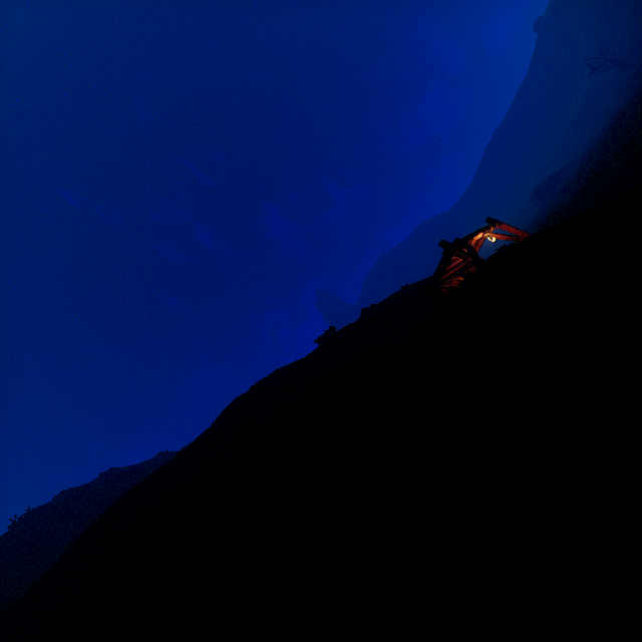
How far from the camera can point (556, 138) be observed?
219 feet

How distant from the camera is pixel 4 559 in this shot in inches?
869

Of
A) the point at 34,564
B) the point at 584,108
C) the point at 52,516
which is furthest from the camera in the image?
the point at 584,108

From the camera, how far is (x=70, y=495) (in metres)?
28.1

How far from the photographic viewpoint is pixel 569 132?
59500 millimetres

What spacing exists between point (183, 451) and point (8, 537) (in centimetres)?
2589

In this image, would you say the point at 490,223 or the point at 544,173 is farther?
the point at 544,173

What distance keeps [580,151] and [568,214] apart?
142 ft

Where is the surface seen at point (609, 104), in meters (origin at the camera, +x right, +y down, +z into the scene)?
(43.91, -32.91, 48.88)

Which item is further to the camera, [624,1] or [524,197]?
[524,197]

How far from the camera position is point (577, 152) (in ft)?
163

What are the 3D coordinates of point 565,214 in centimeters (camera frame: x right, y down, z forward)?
(1383, -605, 1817)

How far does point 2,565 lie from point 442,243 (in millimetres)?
33649

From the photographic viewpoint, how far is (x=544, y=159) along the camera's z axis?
69.8m

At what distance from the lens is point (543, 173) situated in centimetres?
6575

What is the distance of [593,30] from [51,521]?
323ft

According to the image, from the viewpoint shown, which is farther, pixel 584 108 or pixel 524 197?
pixel 524 197

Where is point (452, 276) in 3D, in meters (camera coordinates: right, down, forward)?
(6.19, -2.10, 15.07)

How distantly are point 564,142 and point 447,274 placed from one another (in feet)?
225

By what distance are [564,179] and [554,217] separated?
34.4 m

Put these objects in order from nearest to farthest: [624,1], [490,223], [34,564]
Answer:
[490,223]
[34,564]
[624,1]

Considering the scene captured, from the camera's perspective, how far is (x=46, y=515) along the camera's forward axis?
25.7 m

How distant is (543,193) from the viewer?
5069 cm
